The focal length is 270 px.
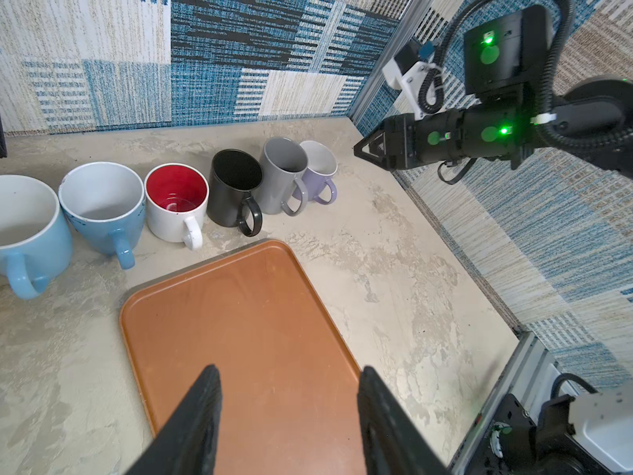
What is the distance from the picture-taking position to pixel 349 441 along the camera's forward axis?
0.377m

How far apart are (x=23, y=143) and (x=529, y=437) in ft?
2.816

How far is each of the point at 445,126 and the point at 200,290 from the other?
38.3 centimetres

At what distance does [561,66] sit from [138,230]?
2.545 feet

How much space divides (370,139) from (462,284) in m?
0.451

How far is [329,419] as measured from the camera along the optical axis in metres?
0.379

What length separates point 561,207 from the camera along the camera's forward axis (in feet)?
1.897

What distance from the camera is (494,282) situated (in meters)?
0.717

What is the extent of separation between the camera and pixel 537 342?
26.69 inches

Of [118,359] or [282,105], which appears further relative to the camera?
[282,105]

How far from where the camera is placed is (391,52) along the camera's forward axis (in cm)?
72.4

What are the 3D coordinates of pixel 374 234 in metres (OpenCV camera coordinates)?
(0.128, -0.007, 0.614)

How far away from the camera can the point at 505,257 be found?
680 mm

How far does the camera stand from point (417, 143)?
13.79 inches

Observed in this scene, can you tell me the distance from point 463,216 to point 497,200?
85 mm

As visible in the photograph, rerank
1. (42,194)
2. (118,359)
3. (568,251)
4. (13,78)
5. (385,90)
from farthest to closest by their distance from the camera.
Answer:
(385,90)
(568,251)
(13,78)
(118,359)
(42,194)

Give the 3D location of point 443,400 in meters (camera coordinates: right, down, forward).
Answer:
(0.215, 0.261, 0.482)

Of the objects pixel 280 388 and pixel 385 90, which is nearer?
pixel 280 388

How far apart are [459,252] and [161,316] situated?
72.1 cm

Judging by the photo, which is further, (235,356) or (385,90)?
(385,90)

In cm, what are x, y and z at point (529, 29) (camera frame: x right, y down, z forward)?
(19.7, -18.0, 25.6)

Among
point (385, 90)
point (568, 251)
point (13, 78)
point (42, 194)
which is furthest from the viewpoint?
point (385, 90)

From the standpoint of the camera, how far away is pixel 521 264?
661 millimetres
